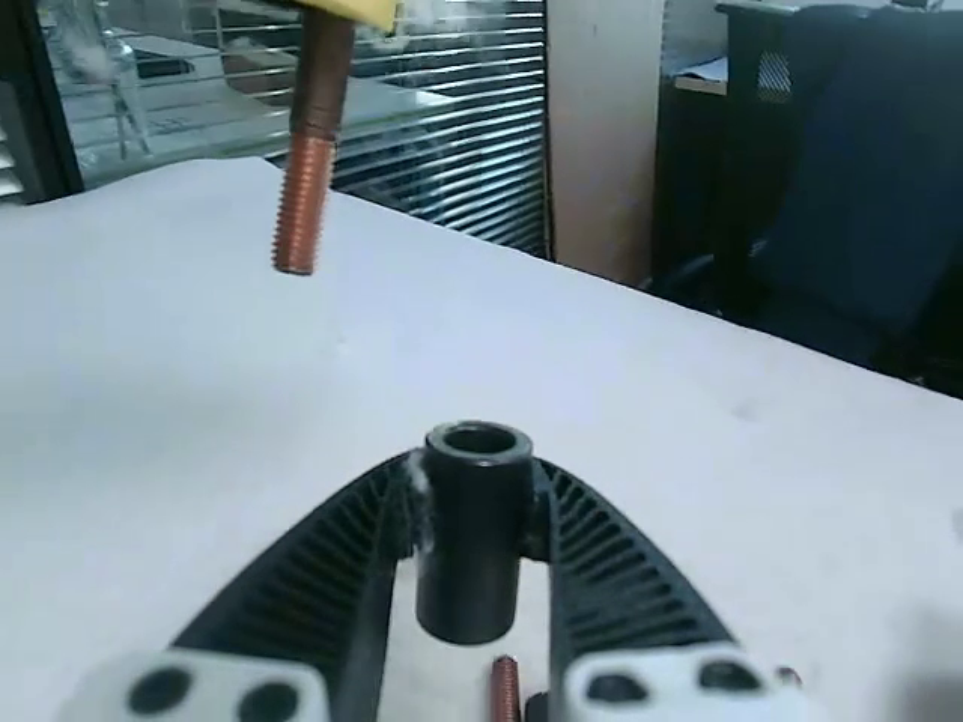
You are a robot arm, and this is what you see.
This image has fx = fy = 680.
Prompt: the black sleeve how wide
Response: Roughly 2.0 cm.

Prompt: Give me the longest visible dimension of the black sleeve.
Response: Somewhere around 4.1 cm.

